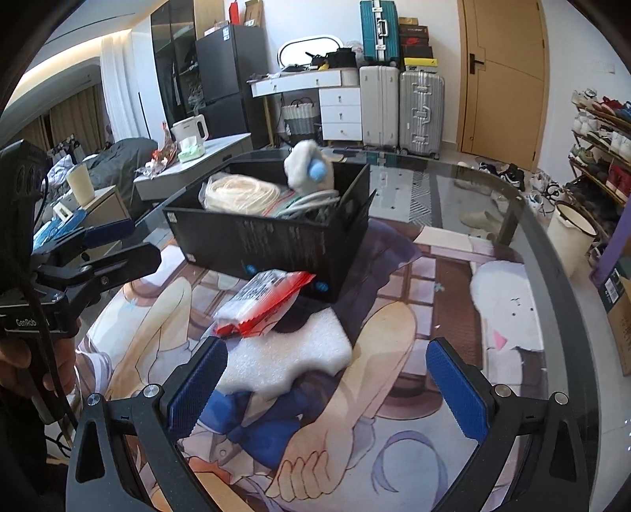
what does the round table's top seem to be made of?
clear glass

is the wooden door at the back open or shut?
shut

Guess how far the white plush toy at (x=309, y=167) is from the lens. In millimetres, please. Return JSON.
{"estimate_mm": 160}

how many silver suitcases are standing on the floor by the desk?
two

